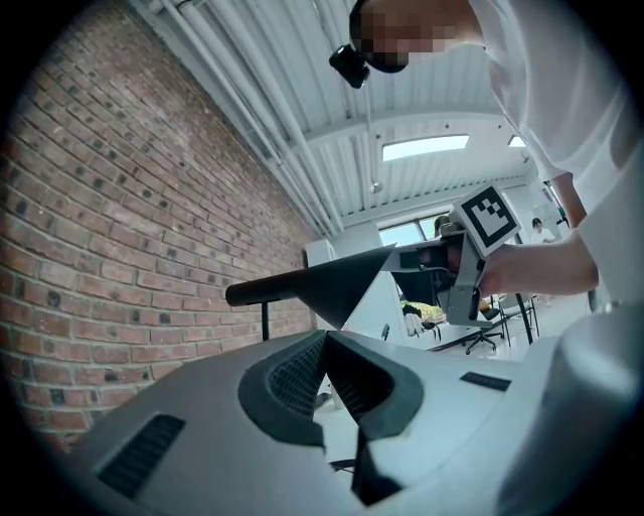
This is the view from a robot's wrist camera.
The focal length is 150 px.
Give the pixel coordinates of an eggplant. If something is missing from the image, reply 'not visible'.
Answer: not visible
Please report the distance between the lens and the bright oblong light panel at (425, 149). If something is missing from the image, reply 'not visible'.
Answer: 1.38 m
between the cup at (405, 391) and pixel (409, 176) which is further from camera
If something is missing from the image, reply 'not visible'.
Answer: not visible
